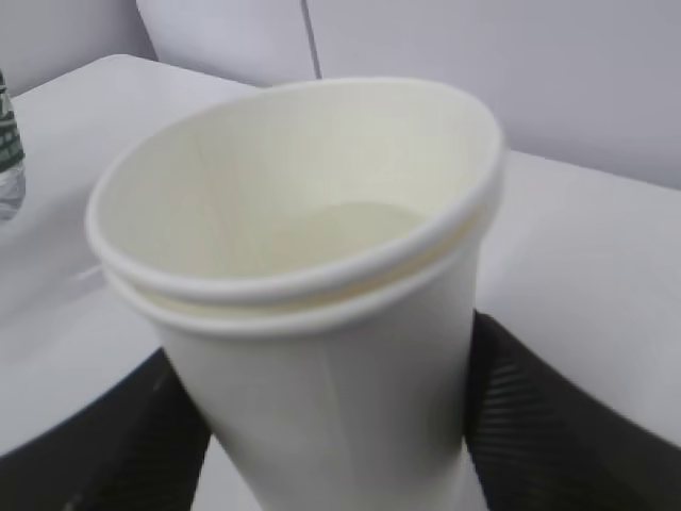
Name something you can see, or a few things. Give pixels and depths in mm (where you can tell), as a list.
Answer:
- bottle [9, 148]
- cream cup [319, 318]: 68 mm

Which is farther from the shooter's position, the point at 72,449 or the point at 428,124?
the point at 428,124

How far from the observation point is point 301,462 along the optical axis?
93mm

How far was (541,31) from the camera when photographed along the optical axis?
29.7 cm

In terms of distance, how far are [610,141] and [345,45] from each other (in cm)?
20.7

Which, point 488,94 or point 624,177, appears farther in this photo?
point 488,94

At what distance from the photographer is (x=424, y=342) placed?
8.1 cm

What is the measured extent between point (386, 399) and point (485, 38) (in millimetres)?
292

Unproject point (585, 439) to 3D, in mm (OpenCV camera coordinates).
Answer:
(33, 27, 71)

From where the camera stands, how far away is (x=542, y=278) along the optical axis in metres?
0.245

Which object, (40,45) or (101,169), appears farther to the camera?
(40,45)

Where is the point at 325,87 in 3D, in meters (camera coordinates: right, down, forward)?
(-0.004, -0.033, 0.117)

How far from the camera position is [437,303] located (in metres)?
0.079

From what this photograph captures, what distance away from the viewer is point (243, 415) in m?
0.085

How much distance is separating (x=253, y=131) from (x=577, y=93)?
0.247 meters

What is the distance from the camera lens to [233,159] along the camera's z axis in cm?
12.0

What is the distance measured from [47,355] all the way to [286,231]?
0.209 metres

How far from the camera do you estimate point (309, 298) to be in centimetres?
6.7
